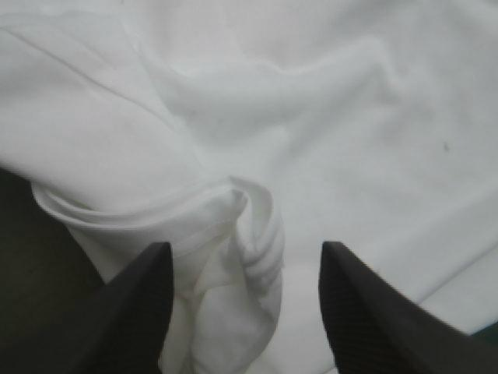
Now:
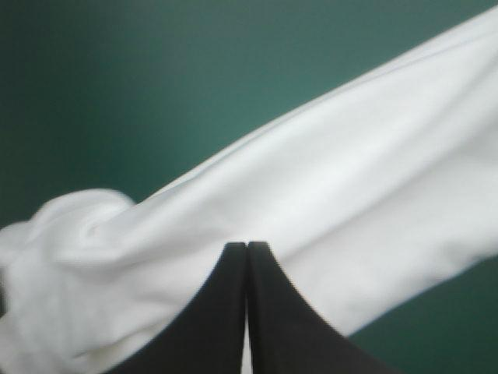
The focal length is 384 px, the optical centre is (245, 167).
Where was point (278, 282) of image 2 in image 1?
on the gripper
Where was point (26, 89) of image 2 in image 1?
out of view
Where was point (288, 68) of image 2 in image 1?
out of view
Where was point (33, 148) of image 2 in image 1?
out of view
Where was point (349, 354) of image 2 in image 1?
on the gripper
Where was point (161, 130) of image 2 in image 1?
out of view
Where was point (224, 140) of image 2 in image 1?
out of view
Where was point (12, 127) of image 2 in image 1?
out of view
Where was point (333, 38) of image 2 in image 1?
out of view
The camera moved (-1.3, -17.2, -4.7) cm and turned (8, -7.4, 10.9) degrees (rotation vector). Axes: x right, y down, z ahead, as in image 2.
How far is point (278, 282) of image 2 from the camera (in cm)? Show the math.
In image 1: it moves with the camera, so can't triangulate
Depth ~ 9.1 cm
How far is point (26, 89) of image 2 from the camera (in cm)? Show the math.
In image 1: out of view, so can't triangulate
Depth ~ 25.7 cm
